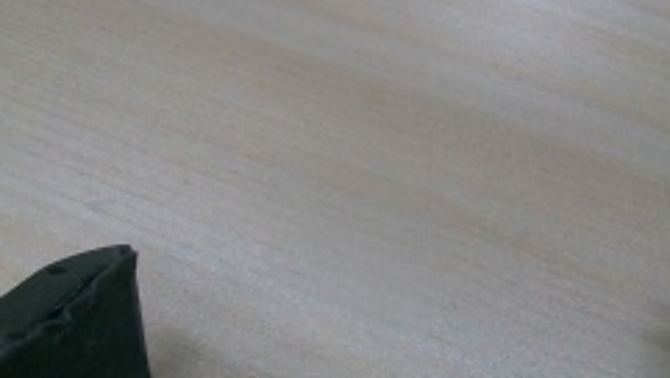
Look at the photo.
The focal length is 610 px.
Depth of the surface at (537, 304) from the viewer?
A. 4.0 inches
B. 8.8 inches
A
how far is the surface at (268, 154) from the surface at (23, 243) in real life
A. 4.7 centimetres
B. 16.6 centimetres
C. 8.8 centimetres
A
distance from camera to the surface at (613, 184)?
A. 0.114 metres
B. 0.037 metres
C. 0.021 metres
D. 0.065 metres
A
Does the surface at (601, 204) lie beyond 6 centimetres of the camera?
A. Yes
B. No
A
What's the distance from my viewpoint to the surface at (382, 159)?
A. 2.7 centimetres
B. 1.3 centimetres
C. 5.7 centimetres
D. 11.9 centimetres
D
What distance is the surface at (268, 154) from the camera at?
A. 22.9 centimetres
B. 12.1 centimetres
B
